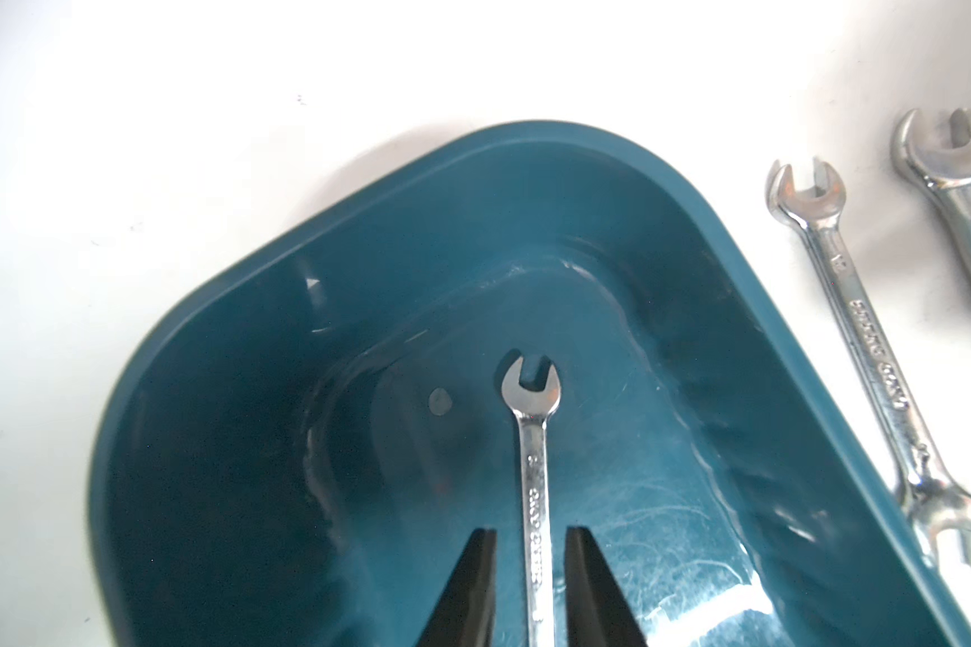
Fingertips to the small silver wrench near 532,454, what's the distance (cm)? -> 4.5cm
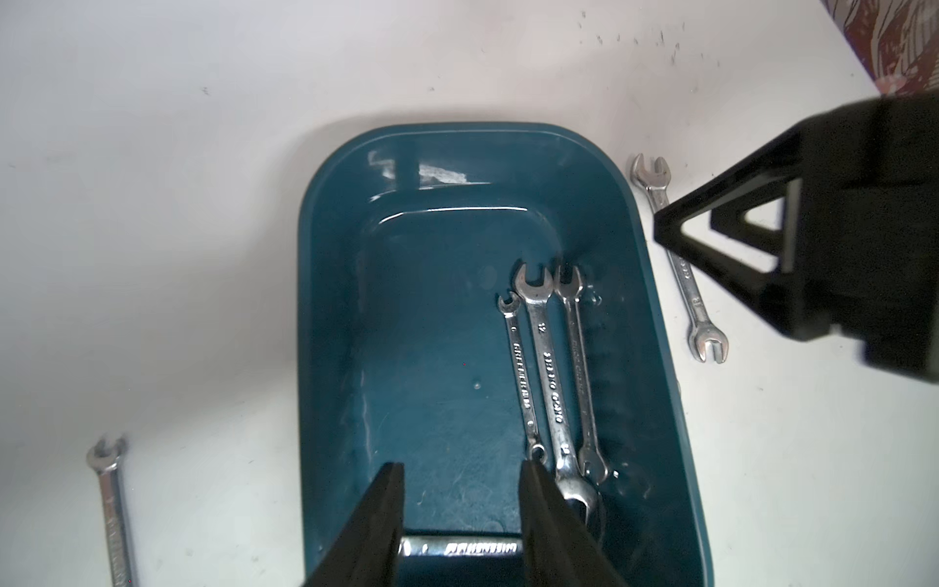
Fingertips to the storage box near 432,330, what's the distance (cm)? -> 11.3cm
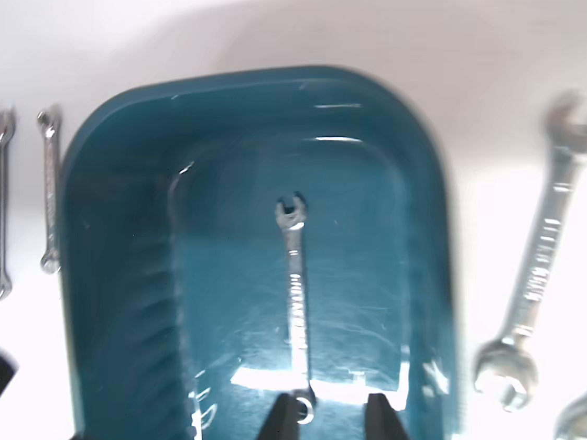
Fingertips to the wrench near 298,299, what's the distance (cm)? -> 10.6cm
